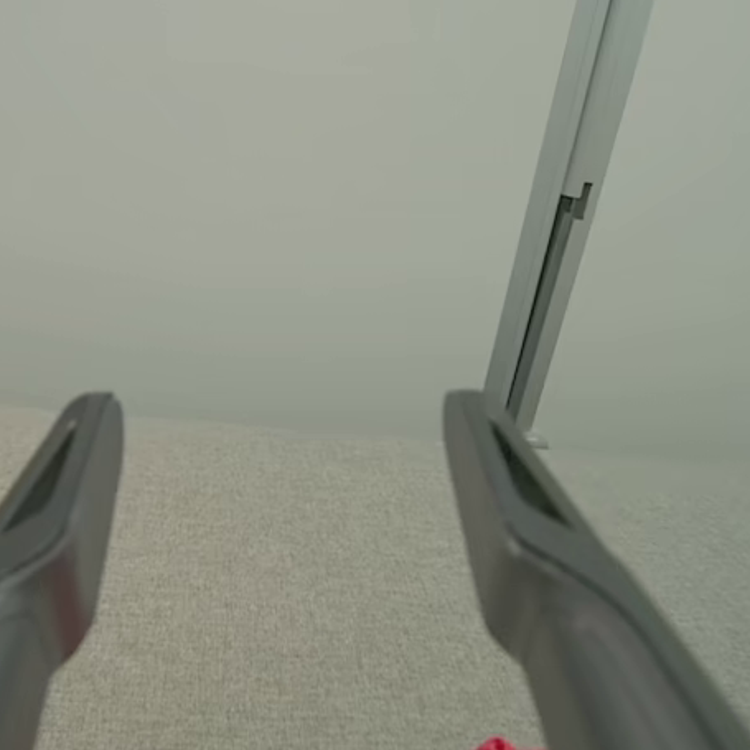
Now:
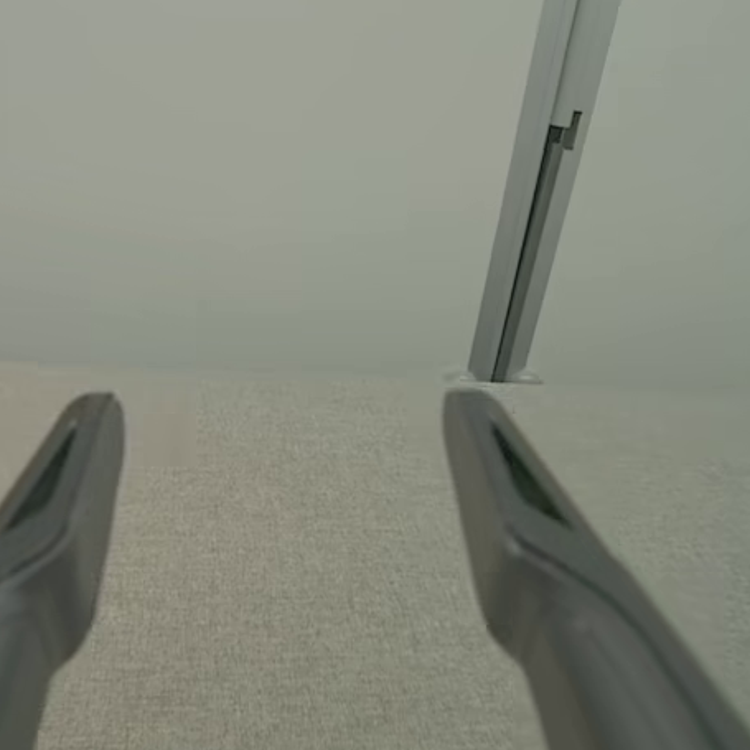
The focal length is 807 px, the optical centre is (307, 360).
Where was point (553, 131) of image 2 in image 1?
[563, 200]
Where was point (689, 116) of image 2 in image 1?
[697, 191]
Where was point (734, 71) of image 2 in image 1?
[741, 150]
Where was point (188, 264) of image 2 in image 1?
[204, 316]
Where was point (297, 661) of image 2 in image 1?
[307, 720]
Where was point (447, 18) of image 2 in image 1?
[464, 91]
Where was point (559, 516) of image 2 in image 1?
on the gripper
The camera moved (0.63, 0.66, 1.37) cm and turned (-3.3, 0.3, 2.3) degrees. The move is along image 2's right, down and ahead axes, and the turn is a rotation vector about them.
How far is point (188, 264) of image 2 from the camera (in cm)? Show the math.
Same point in image 1: (204, 316)
Lens distortion: small
With the camera's turn undone = (204, 316) rotated by (3.3, -0.3, -2.3) degrees = (197, 273)
Disparity in x = 197 - 188 = 9 px, too small to triangulate
Estimated depth ≈ 72.9 cm
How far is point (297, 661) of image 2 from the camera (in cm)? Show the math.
Same point in image 1: (307, 720)
Lens distortion: small
With the camera's turn undone = (307, 720) rotated by (3.3, -0.3, -2.3) degrees = (316, 665)
Disparity in x = 316 - 297 = 19 px
Pixels from centre = 316 - 307 = 9 px
Depth = (focal length × move right - pixels from centre × move ahead) / disparity = (807 × 0.63 - 9 × 1.37) / 19 = (508.41 - 12.33) / 19 = 496.08 / 19 = 26.1 cm
